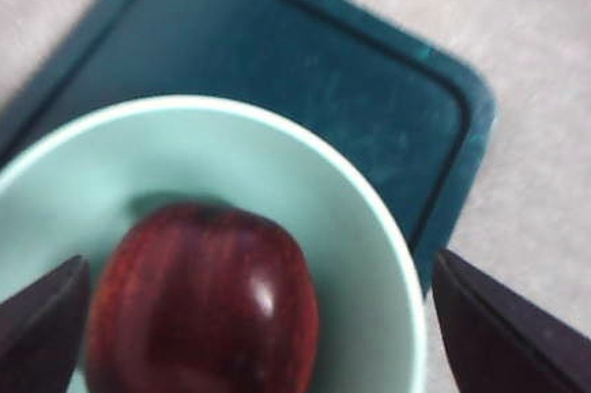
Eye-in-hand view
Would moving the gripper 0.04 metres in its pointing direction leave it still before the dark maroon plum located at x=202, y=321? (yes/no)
no
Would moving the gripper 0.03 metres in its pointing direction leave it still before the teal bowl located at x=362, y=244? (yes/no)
yes
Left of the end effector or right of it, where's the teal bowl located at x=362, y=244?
From what I can see, right.
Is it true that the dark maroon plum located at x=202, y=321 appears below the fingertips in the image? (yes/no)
Yes.
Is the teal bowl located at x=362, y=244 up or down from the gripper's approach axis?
Shift down.
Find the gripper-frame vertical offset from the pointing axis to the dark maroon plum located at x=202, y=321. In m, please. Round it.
Jog 0.03 metres down.
